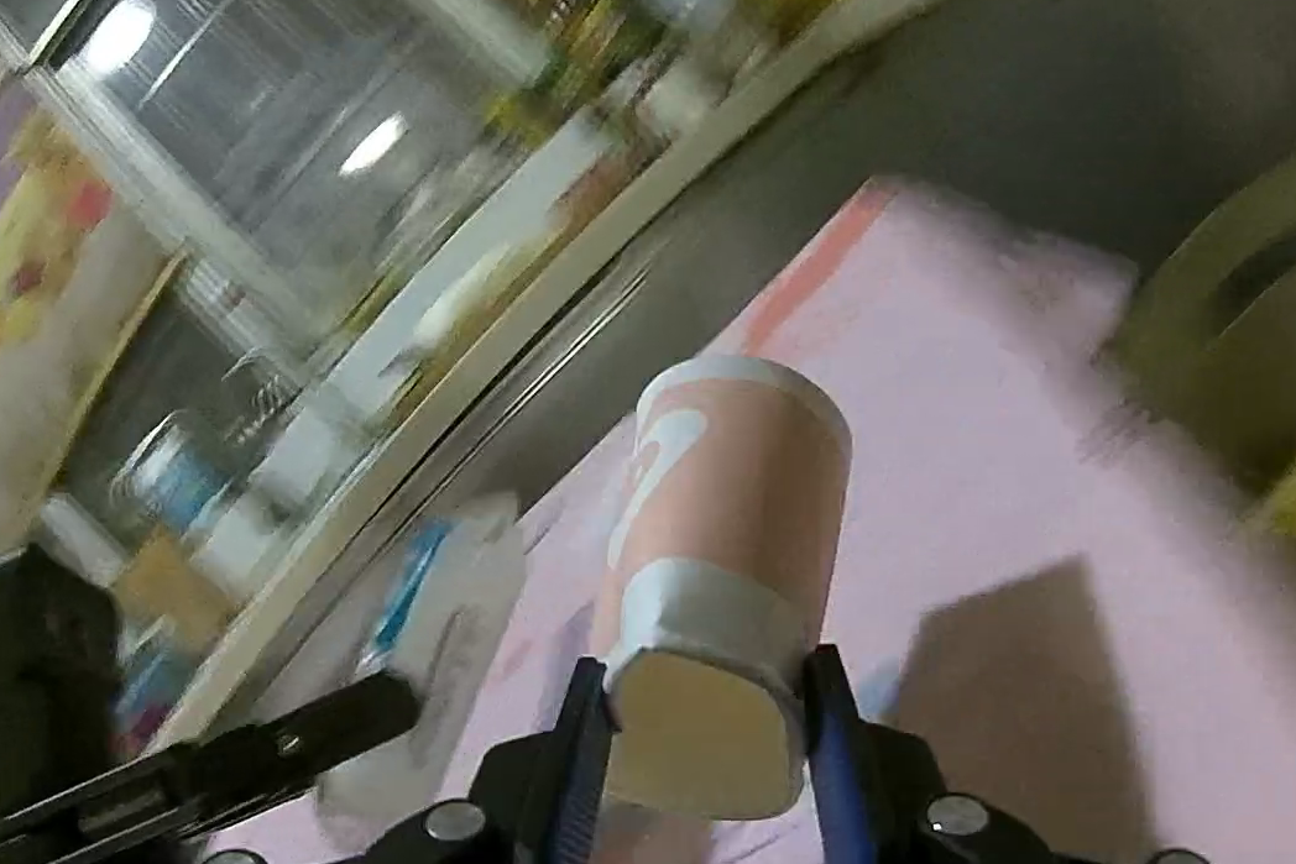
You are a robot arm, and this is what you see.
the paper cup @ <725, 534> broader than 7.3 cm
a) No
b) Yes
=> a) No
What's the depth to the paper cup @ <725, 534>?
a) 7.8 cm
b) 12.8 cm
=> b) 12.8 cm
